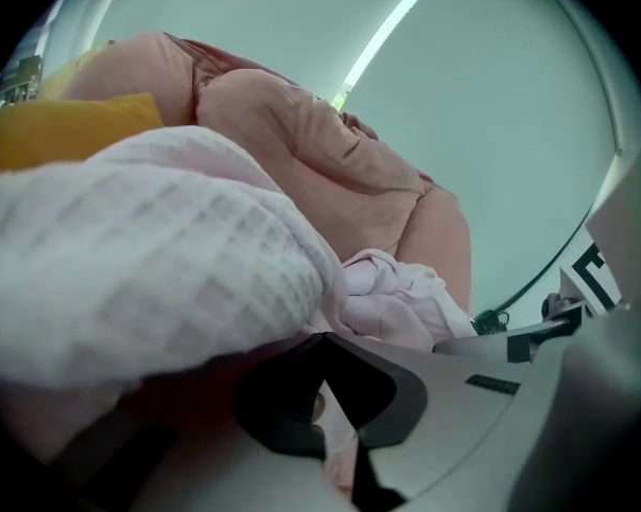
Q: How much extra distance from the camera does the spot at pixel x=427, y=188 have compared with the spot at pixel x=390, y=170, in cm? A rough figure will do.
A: The range offset of the spot at pixel x=427, y=188 beyond the spot at pixel x=390, y=170 is 8 centimeters.
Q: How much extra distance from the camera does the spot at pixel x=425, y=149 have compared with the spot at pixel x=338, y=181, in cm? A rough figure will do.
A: The range offset of the spot at pixel x=425, y=149 beyond the spot at pixel x=338, y=181 is 21 centimeters.
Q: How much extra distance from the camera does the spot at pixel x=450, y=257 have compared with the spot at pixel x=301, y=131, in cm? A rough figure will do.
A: The range offset of the spot at pixel x=450, y=257 beyond the spot at pixel x=301, y=131 is 11 centimeters.
